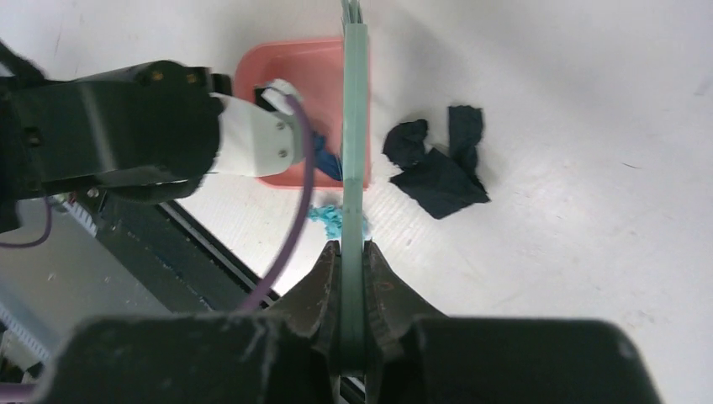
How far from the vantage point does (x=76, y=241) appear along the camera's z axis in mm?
574

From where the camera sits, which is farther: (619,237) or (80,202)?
(80,202)

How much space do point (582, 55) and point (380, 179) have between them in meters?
0.198

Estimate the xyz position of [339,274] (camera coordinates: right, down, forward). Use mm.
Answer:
(-5, 20, 105)

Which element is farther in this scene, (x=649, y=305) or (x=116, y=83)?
(x=649, y=305)

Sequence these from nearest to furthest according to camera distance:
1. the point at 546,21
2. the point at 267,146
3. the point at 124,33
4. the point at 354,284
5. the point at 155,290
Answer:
1. the point at 354,284
2. the point at 267,146
3. the point at 546,21
4. the point at 124,33
5. the point at 155,290

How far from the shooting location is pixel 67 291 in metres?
0.618

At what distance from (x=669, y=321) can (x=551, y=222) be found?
12.9 cm

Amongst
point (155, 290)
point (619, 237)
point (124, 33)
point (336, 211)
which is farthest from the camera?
point (155, 290)

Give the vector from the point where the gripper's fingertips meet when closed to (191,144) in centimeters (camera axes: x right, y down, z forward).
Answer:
(-8.3, -4.9, 3.3)

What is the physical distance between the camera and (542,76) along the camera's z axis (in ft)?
0.967

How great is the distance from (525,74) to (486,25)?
5.2cm

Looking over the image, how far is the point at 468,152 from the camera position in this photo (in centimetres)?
32.2

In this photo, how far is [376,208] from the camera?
0.377 meters

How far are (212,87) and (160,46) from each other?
0.693 ft

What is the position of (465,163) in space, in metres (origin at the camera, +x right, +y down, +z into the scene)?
(0.097, -0.037, 0.324)

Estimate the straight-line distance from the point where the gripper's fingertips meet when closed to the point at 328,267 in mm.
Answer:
42

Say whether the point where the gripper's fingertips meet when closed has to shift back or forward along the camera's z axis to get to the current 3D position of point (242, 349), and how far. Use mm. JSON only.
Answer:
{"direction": "back", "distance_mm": 117}

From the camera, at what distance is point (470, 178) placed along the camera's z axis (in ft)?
1.052

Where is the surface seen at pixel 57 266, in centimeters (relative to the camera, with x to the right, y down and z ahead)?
(-50.9, 10.4, 61.0)

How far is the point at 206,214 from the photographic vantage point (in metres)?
0.459

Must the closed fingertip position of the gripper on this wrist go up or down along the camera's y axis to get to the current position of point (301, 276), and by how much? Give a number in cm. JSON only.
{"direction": "down", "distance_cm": 6.7}

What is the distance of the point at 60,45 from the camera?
0.473 metres

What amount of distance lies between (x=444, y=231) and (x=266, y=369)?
0.340m

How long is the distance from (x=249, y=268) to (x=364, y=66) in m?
0.392

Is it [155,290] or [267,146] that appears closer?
[267,146]

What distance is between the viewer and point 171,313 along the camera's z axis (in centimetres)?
53.3
